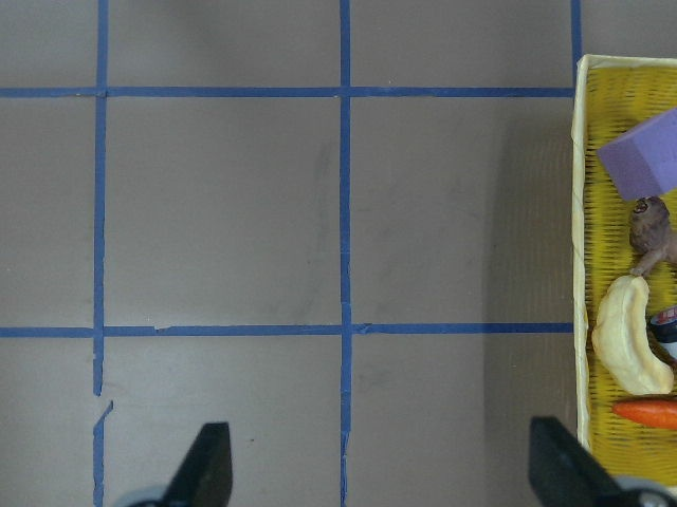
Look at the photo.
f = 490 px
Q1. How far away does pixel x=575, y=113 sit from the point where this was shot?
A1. 435 mm

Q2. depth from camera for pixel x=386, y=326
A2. 488 mm

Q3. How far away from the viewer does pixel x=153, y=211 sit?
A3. 487 mm

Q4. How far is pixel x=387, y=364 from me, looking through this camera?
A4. 487 mm

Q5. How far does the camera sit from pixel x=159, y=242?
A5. 487 mm

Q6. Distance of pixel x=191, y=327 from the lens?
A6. 485 mm

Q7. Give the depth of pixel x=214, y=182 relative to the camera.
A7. 489 mm

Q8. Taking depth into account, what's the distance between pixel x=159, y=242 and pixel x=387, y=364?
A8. 257 mm

